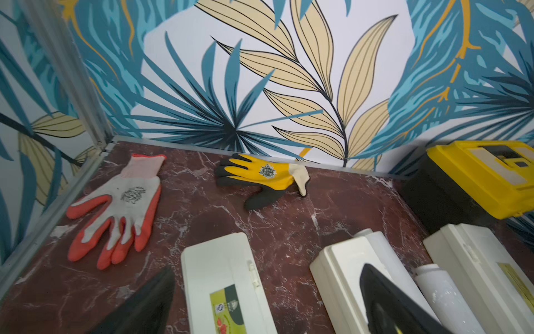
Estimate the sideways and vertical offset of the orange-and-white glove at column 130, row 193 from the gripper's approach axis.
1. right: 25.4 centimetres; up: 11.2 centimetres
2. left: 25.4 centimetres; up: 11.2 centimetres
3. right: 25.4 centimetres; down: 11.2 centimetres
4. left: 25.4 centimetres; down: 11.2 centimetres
4.
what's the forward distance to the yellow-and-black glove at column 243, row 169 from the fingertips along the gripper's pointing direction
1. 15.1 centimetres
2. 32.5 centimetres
2.
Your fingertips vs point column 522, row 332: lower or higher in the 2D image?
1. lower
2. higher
2.
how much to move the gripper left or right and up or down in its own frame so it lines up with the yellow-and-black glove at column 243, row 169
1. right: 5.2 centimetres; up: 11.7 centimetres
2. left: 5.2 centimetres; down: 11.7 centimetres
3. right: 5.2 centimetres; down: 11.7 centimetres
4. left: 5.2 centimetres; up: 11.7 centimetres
2.
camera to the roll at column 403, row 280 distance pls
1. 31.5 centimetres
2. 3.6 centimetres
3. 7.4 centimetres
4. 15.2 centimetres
1.
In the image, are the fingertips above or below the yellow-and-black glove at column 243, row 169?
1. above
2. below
2.
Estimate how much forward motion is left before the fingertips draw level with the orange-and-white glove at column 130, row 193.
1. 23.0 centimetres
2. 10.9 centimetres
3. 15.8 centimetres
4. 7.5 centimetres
1.
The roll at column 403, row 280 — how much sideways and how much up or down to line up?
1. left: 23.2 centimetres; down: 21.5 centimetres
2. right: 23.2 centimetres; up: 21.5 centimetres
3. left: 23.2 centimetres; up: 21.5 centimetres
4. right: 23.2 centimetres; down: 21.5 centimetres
4.
